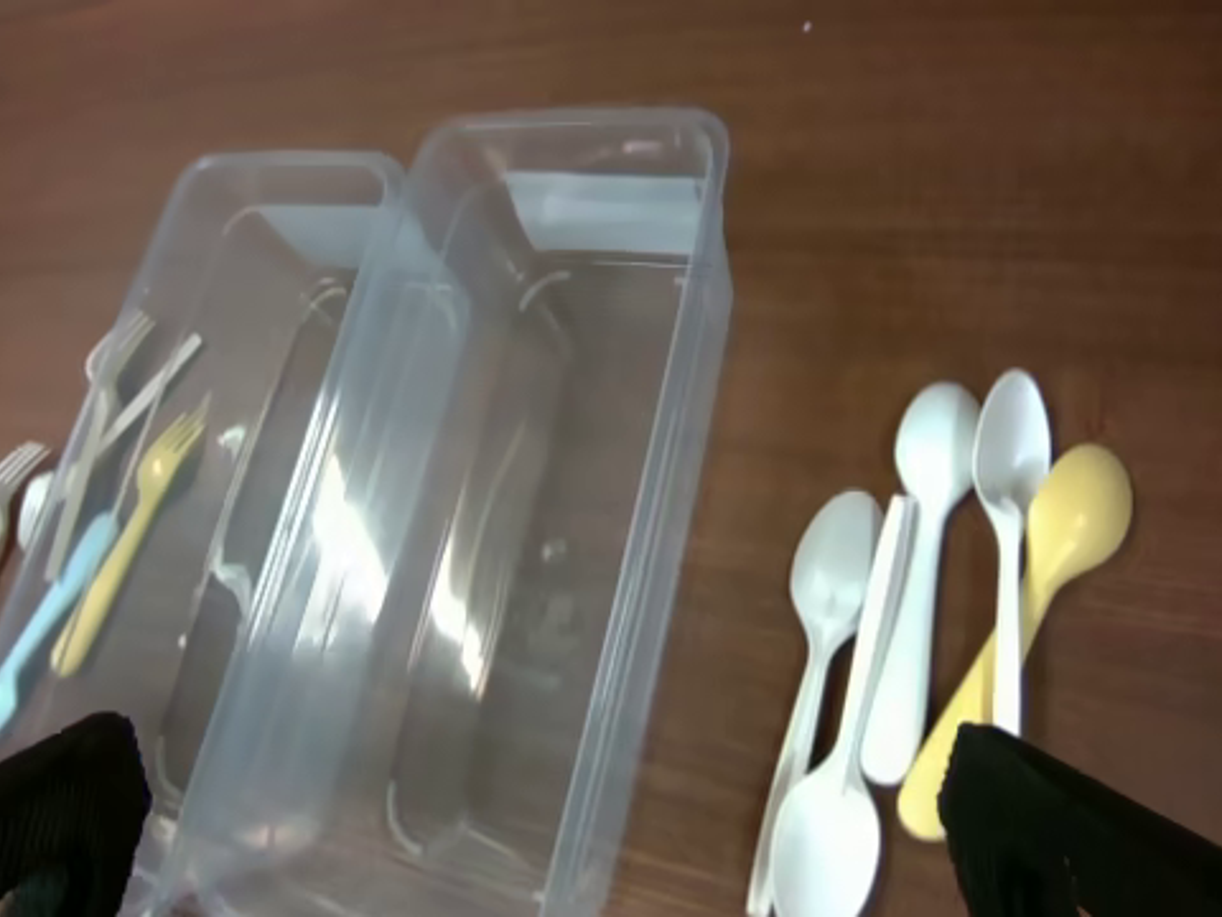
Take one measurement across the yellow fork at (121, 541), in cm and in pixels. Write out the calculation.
Actual span ≈ 15.7 cm
Edge pixels: (55, 671), (188, 413)
Span in pixels = √((188 − 55)² + (671 − 413)²) = 290 px
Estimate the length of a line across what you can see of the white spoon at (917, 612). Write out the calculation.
Actual span ≈ 15.4 cm
Edge pixels: (900, 780), (941, 382)
Span in pixels = √((941 − 900)² + (780 − 382)²) = 400 px
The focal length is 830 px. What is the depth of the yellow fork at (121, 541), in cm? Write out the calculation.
Depth = focal length × actual span / span in pixels = 830 × 15.7 / 290 = 44.9 cm
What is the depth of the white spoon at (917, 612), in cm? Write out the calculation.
Depth = focal length × actual span / span in pixels = 830 × 15.4 / 400 = 32.0 cm
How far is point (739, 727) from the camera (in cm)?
32.5
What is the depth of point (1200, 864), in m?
0.062
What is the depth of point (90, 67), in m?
0.619
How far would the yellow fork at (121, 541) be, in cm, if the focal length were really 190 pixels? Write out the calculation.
Depth = focal length × actual span / span in pixels = 190 × 15.7 / 290 = 10.3 cm
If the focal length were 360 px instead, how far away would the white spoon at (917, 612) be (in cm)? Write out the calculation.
Depth = focal length × actual span / span in pixels = 360 × 15.4 / 400 = 13.9 cm
